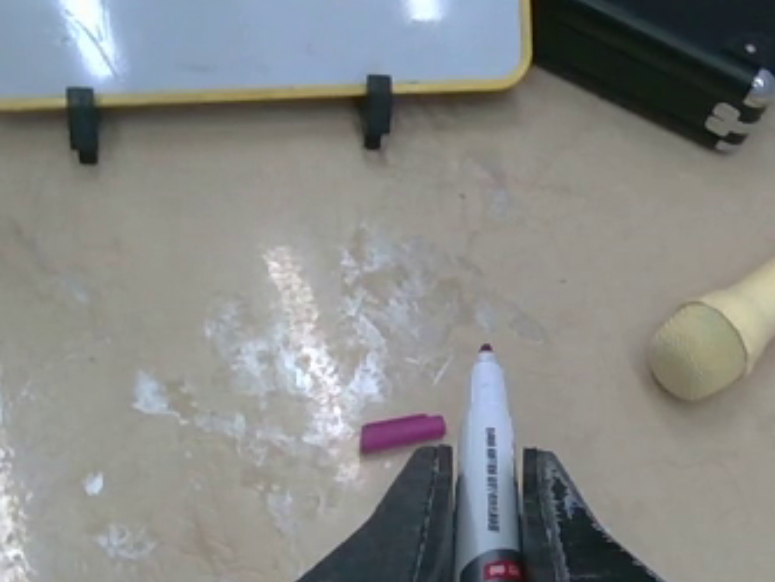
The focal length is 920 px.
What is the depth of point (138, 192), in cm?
47.5
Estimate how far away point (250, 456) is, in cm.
42.7
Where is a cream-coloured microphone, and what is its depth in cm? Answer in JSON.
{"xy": [706, 347], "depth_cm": 44.8}
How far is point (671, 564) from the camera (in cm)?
44.3
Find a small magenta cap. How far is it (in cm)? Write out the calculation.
Pixel: (412, 428)
Edges: (360, 441), (445, 424)
Size in pixels = √((445 - 360)² + (441 - 424)²) = 87 px
Real size ≈ 4.1 cm
Depth = focal length × real size / size in pixels = 920 × 4.1 / 87 = 43.4 cm
